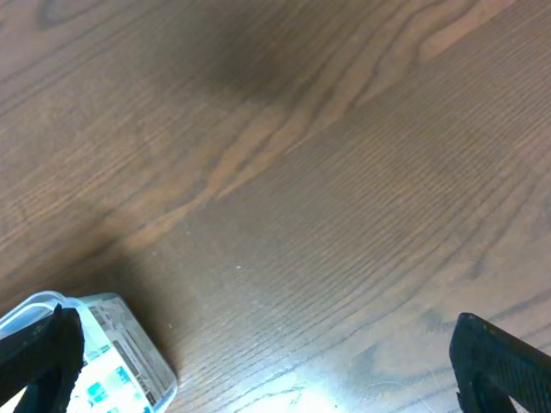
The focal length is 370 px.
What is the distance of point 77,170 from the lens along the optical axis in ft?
1.167

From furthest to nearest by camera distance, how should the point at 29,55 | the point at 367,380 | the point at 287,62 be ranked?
the point at 29,55, the point at 287,62, the point at 367,380

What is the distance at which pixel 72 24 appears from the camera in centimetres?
36.9

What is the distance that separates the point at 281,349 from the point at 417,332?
11.6 centimetres

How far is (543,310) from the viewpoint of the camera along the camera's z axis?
31.1cm

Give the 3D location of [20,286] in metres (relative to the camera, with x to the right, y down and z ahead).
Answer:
(-0.246, 0.077, 0.350)

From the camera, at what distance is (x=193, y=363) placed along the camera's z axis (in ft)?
1.085

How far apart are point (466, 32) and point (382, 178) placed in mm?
153

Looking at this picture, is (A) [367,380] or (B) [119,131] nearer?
(A) [367,380]

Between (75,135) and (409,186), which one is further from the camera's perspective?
(75,135)

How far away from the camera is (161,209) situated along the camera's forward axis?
34.5 centimetres

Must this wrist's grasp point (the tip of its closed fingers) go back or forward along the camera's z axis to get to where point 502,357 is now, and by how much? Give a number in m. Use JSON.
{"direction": "back", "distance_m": 0.018}

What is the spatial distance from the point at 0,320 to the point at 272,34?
37.1 cm

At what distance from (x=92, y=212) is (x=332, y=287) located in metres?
0.235

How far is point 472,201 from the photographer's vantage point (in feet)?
1.059

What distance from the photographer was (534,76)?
0.327m

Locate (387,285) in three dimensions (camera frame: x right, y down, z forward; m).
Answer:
(0.096, 0.068, 0.323)

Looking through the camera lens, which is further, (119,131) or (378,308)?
(119,131)

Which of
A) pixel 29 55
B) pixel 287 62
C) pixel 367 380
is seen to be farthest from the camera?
pixel 29 55

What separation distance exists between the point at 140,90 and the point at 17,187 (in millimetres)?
156

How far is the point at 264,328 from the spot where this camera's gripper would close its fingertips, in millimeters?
245

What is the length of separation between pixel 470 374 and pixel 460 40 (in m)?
0.333

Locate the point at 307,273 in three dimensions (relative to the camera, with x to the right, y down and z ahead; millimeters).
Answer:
(28, 59, 329)

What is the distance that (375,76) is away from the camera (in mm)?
339

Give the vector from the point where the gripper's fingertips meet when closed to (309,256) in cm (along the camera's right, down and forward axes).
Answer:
(3.2, 1.0, 23.5)

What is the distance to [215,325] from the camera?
332 mm

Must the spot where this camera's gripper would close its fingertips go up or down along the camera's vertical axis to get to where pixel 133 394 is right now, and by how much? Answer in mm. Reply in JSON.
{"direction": "down", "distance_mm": 105}
